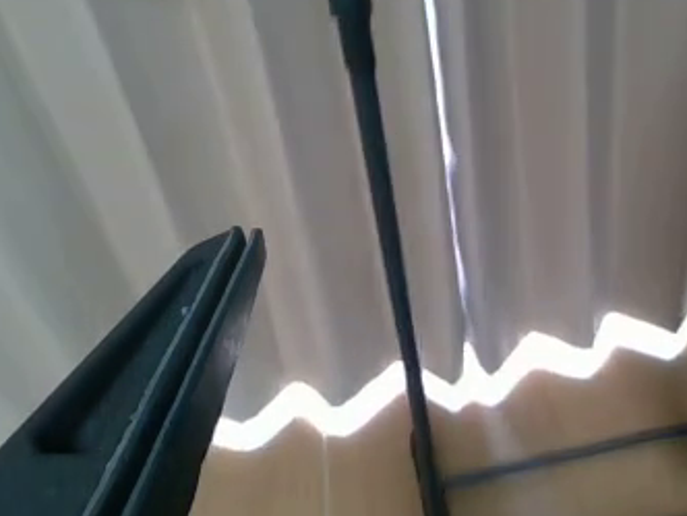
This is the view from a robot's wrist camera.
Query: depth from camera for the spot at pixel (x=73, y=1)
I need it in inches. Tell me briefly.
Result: From the lens, the spot at pixel (x=73, y=1) is about 32.1 inches away.
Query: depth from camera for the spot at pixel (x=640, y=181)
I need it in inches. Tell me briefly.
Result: From the lens, the spot at pixel (x=640, y=181) is about 38.4 inches away.
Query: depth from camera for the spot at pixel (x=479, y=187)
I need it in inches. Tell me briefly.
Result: From the lens, the spot at pixel (x=479, y=187) is about 38.1 inches away.
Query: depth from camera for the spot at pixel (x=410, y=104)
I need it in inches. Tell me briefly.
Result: From the lens, the spot at pixel (x=410, y=104) is about 35.5 inches away.
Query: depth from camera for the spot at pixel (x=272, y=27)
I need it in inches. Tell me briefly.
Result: From the lens, the spot at pixel (x=272, y=27) is about 32.7 inches away.
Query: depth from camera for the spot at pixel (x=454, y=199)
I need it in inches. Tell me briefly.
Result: From the lens, the spot at pixel (x=454, y=199) is about 38.7 inches away.
